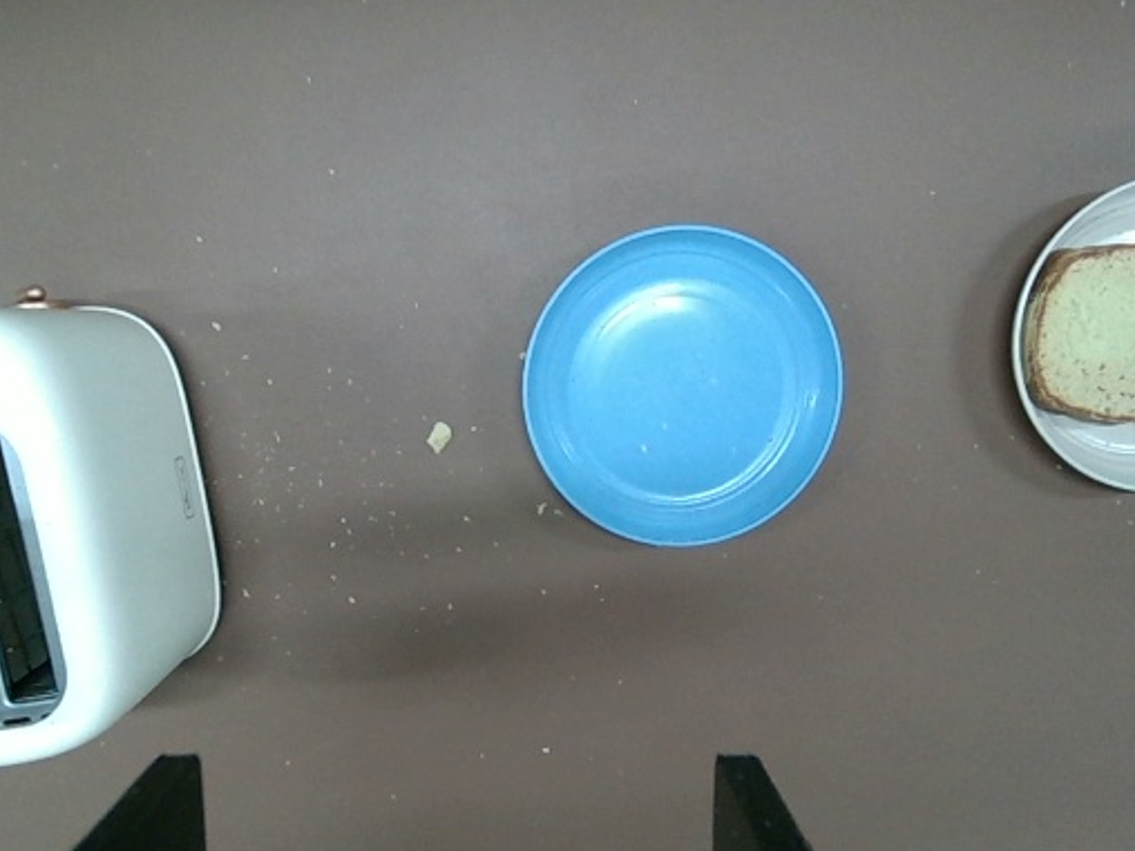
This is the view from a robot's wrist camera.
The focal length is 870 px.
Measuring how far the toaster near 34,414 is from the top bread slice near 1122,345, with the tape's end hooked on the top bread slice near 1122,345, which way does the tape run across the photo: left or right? Left.
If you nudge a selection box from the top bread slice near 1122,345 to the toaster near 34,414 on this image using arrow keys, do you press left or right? Left.
